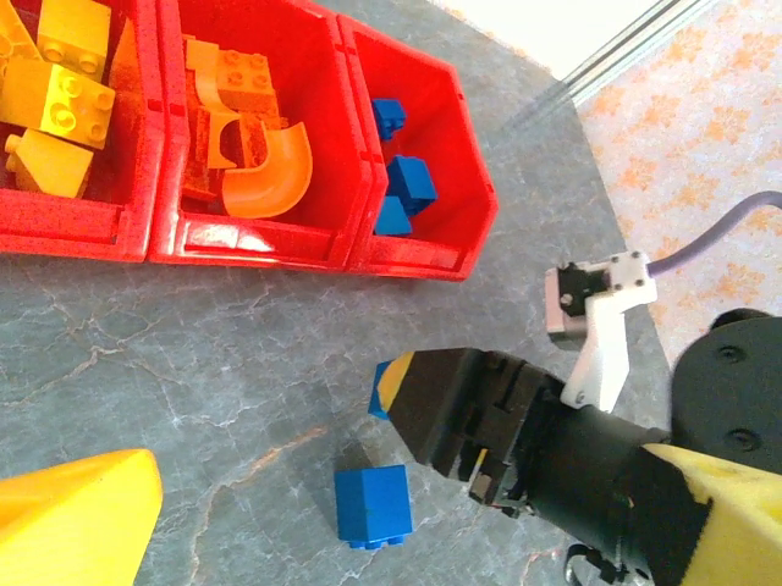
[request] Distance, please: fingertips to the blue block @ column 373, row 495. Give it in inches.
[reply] Around 8 inches to the blue block @ column 373, row 495.
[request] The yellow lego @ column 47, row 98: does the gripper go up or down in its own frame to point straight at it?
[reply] It's up.
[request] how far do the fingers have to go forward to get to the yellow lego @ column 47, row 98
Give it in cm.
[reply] 17 centimetres or so.
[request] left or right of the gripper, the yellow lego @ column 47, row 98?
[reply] left
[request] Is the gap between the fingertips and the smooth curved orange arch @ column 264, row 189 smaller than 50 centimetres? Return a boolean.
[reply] True
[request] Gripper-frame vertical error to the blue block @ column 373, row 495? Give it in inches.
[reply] Go 6 inches down.
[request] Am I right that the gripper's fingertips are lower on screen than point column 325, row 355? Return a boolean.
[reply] True.
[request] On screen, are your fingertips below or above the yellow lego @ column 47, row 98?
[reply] In the photo, the fingertips are below the yellow lego @ column 47, row 98.
